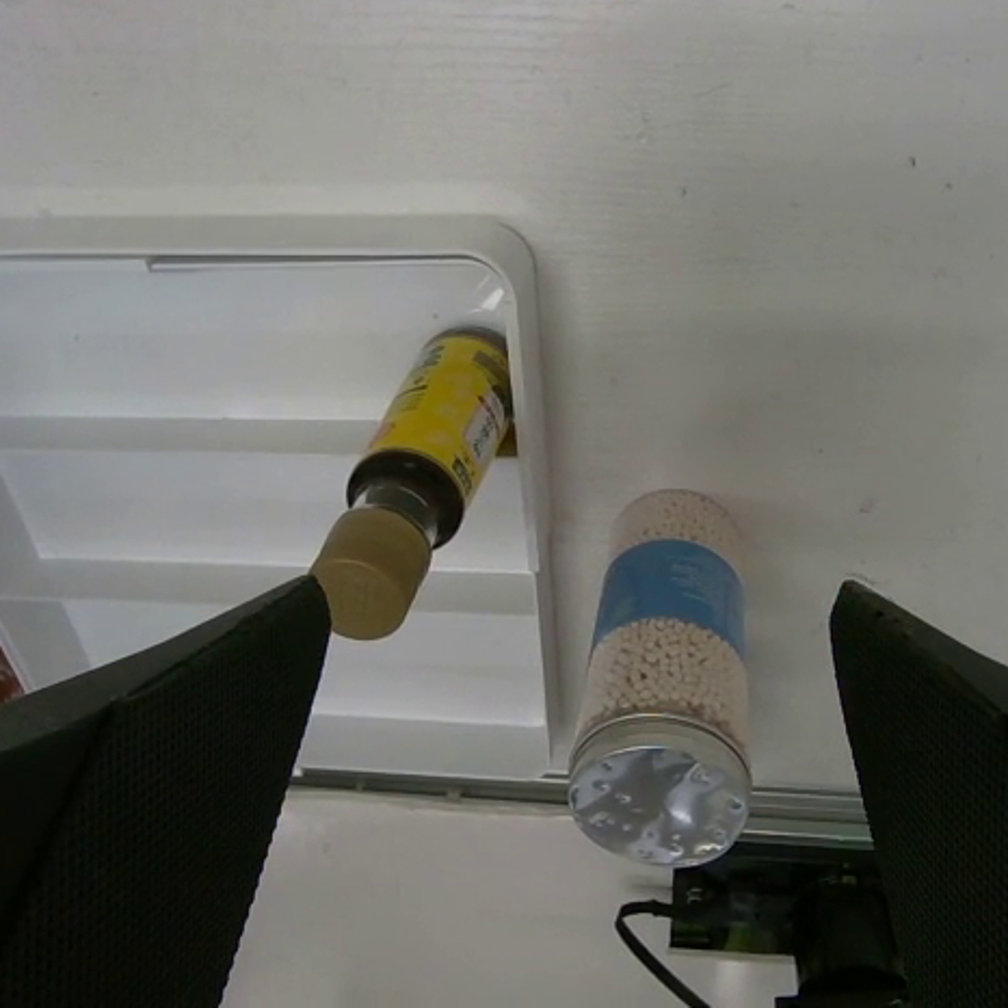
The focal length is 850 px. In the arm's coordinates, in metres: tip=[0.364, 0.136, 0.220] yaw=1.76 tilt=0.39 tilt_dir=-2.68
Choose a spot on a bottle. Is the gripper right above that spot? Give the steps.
Bottle: pixel (418, 476)
Spot straight below the gripper: (656, 282)
Offset right in the picture ≈ -0.062 m
Offset up in the picture ≈ -0.030 m
Picture right, in the arm's axes = (cos(yaw), sin(yaw)) = (cos(1.76), sin(1.76)) = (-0.188, 0.982)
Picture up, in the arm's axes = (-sin(yaw), cos(yaw)) = (-0.982, -0.188)
Move = offset right × picture right + offset up × picture up = -0.062 × (-0.188, 0.982) + (-0.030) × (-0.982, -0.188) = (0.041, -0.055) m
Goal = tip + move = (0.364, 0.136) + (0.041, -0.055) = (0.405, 0.081) m
Length of the move = √(0.041² + (-0.055)²) = 0.069 m
Lined up (within 0.02 m)? 0.069 ≥ 0.02, so no
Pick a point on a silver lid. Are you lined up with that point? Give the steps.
Silver lid: pixel (658, 786)
Spot straight below the gripper: (656, 282)
Offset right in the picture ≈ 0.014 m
Offset up in the picture ≈ -0.115 m
Picture right, in the arm's axes = (cos(yaw), sin(yaw)) = (cos(1.76), sin(1.76)) = (-0.188, 0.982)
Picture up, in the arm's axes = (-sin(yaw), cos(yaw)) = (-0.982, -0.188)
Move = offset right × picture right + offset up × picture up = 0.014 × (-0.188, 0.982) + (-0.115) × (-0.982, -0.188) = (0.110, 0.035) m
Goal = tip + move = (0.364, 0.136) + (0.110, 0.035) = (0.474, 0.171) m
Length of the move = √(0.110² + 0.035²) = 0.115 m
Lined up (within 0.02 m)? 0.115 ≥ 0.02, so no
